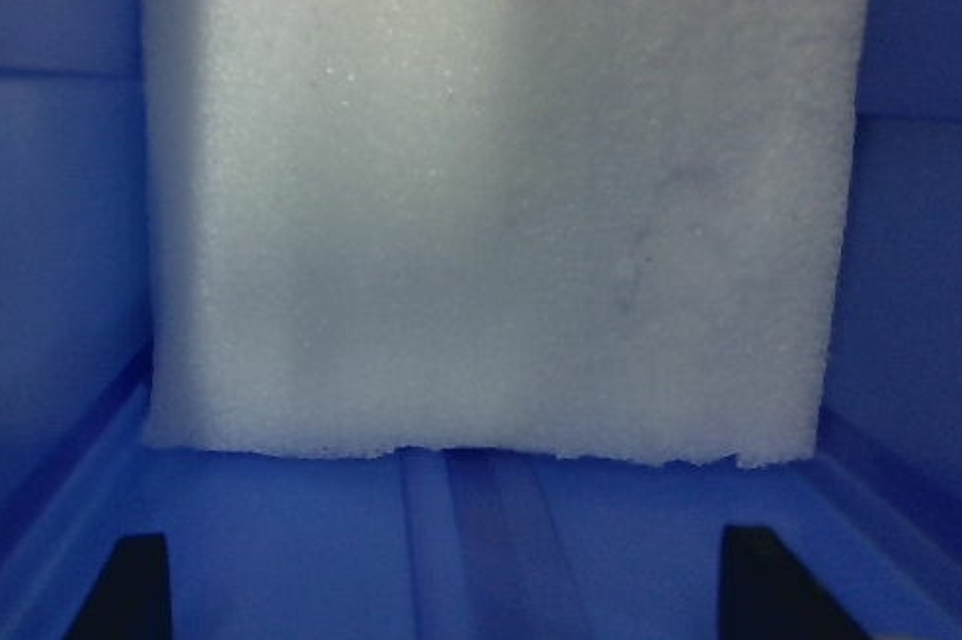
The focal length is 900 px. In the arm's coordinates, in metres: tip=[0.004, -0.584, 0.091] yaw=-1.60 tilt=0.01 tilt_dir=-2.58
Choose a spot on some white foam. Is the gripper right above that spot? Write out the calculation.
White foam: at (490, 112)
Where the gripper would land: (417, 433)
Offset right in the image ~ 0.018 m
Offset up in the image ~ 0.078 m
Image right, in the arm's axes = (cos(yaw), sin(yaw)) = (cos(-1.60), sin(-1.60)) = (-0.029, -1.000)
Image up, in the arm's axes = (-sin(yaw), cos(yaw)) = (1.000, -0.029)
Move = offset right * image right + offset up * image up = 0.018 * (-0.029, -1.000) + 0.078 * (1.000, -0.029) = (0.077, -0.020) m
Goal = tip + move = (0.004, -0.584) + (0.077, -0.020) = (0.081, -0.604) m
Length of the move = sqrt(0.077**2 + (-0.020)**2) = 0.080 m
Lined up (within 0.02 m)? 0.080 >= 0.02, so no
